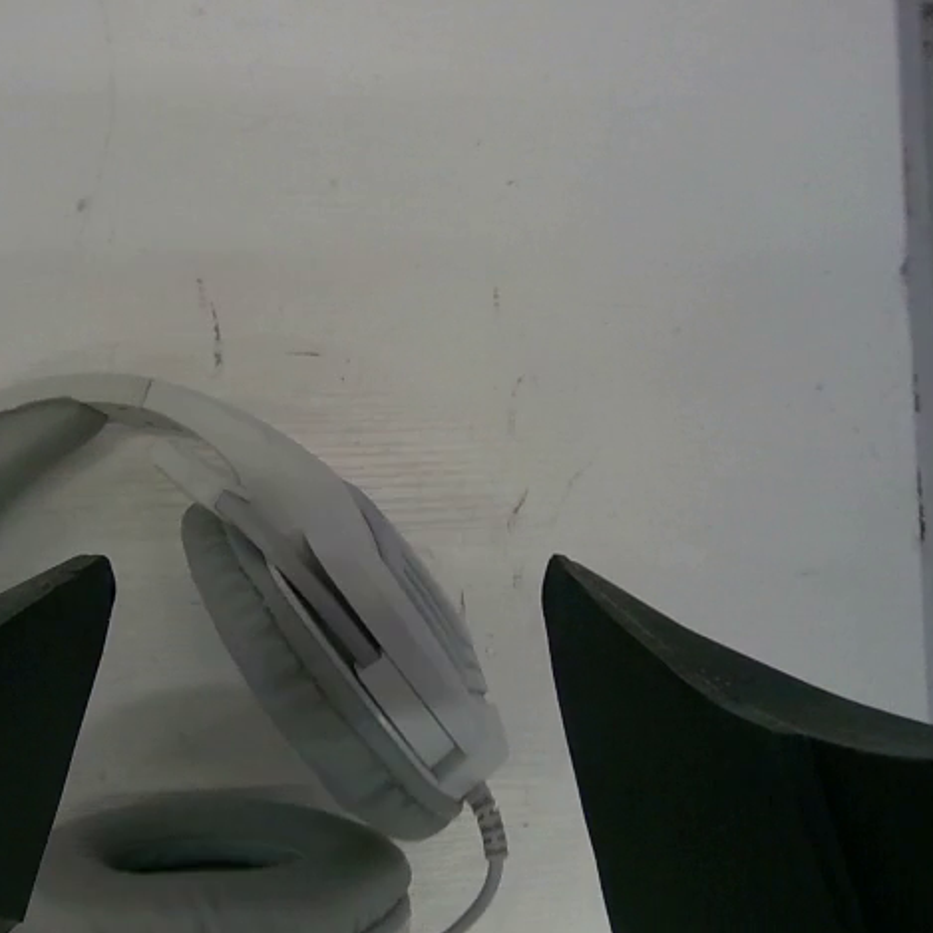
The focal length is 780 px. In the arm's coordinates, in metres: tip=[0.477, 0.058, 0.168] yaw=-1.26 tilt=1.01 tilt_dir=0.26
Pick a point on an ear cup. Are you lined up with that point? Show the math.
Ear cup: at (321, 619)
Going straight down, the gripper lands at: (318, 576)
Error right in the picture ≈ 0.001 m
Error up in the picture ≈ -0.011 m
Picture right, in the arm's axes = (cos(yaw), sin(yaw)) = (cos(-1.26), sin(-1.26)) = (0.306, -0.952)
Picture up, in the arm's axes = (-sin(yaw), cos(yaw)) = (0.952, 0.306)
Move = error right * picture right + error up * picture up = 0.001 * (0.306, -0.952) + (-0.011) * (0.952, 0.306) = (-0.010, -0.004) m
Goal = tip + move = (0.477, 0.058) + (-0.010, -0.004) = (0.467, 0.054) m
Distance to move = sqrt((-0.010)^2 + (-0.004)^2) = 0.011 m
Lined up (within 0.02 m)? 0.011 < 0.02, so yes
